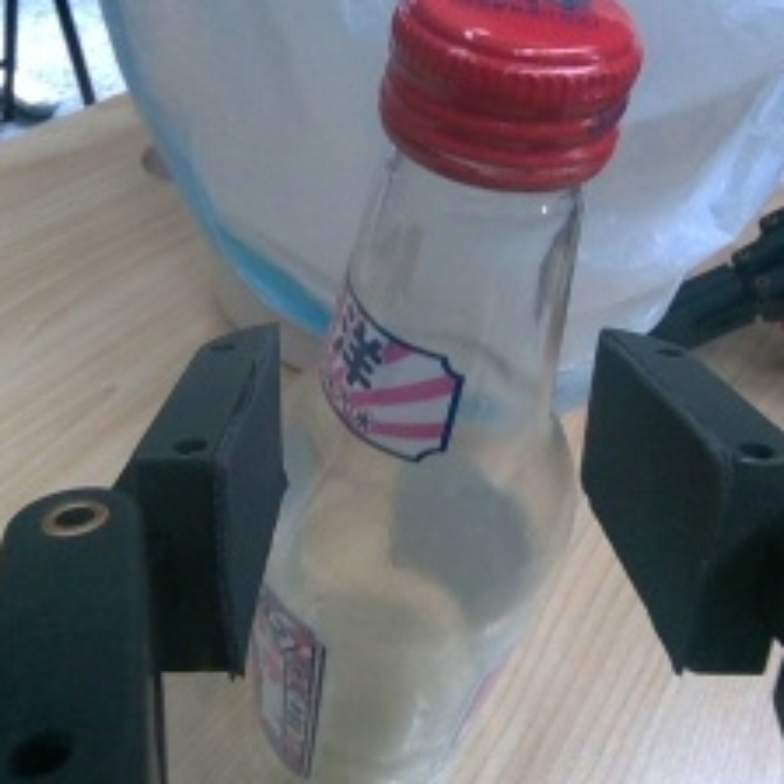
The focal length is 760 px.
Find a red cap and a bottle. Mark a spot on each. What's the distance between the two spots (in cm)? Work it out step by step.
Red cap: at (512, 54), depth ≈ 7.6 cm
Bottle: at (432, 495), depth ≈ 9.7 cm
Gap in the image plane ≈ 4.8 cm
Depth gap = 9.7 − 7.6 = 2.1 cm
Total distance = √(gap in the image plane² + depth gap²) = √(4.8² + 2.1²) = 5.2 cm
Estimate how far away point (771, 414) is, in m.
0.335
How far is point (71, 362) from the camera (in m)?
0.316
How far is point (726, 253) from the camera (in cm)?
39.7
